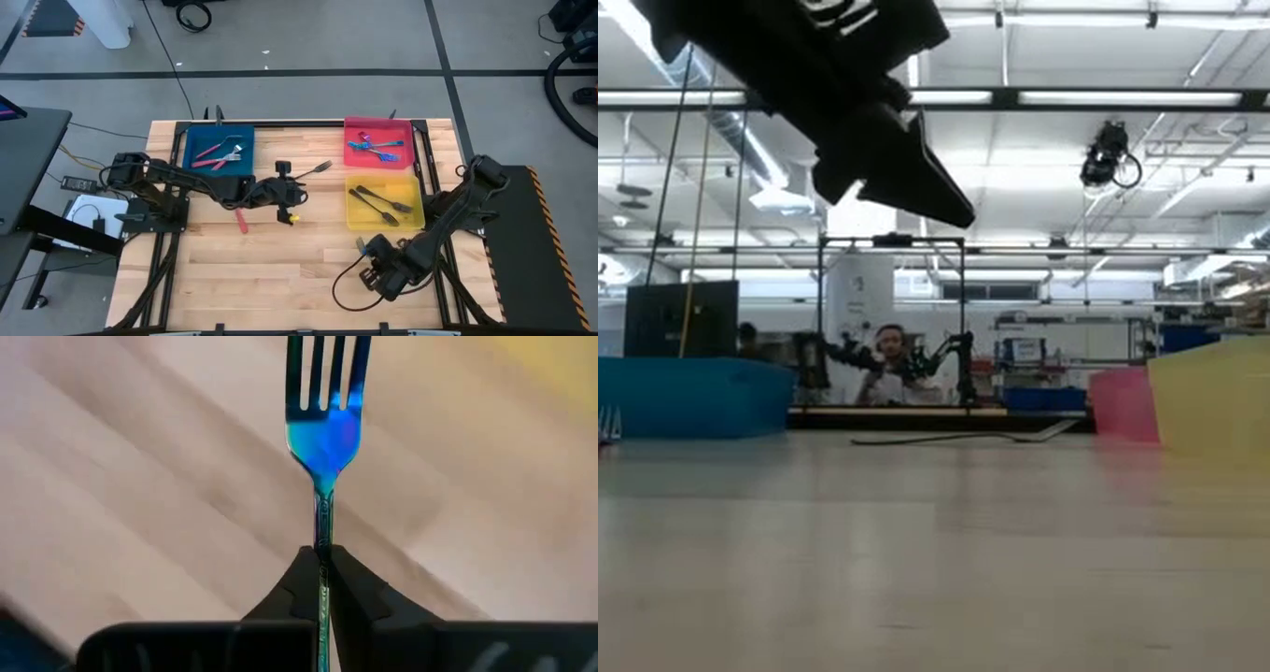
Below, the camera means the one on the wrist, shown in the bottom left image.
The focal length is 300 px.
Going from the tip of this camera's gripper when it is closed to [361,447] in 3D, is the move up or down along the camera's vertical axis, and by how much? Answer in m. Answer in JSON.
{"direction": "up", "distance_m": 0.048}

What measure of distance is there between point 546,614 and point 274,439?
6.57 inches

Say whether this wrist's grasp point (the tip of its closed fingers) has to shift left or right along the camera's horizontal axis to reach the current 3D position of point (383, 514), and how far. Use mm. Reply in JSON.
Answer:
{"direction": "right", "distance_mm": 35}

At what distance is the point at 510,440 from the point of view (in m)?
0.145

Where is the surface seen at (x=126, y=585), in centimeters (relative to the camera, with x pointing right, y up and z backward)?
(-10.4, -4.9, -18.3)

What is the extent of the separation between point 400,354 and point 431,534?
0.091 m

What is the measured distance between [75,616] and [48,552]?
4.4cm

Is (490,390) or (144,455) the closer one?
(490,390)

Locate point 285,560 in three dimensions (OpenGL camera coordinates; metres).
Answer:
(-0.006, -0.031, -0.168)

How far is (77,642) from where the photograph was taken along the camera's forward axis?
19.3 centimetres

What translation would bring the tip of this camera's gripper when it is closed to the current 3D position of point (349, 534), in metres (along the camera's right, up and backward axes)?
(0.017, 0.003, -0.052)

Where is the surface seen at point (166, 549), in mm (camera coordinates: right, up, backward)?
(-76, -26, -177)

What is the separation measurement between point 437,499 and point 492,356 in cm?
7.1

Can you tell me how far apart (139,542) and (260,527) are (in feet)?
0.243

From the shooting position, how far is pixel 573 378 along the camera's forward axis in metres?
0.138

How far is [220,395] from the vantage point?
16.0cm

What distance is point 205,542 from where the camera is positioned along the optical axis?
0.173 metres

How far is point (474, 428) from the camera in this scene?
14.6cm

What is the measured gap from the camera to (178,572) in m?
0.178

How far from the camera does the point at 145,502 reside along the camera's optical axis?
0.572 ft

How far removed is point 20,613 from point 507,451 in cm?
30.2

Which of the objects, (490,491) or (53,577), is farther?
(53,577)

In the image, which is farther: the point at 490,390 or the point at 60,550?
the point at 60,550

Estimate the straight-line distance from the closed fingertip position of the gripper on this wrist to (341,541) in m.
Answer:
0.055

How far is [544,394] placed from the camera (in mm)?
140
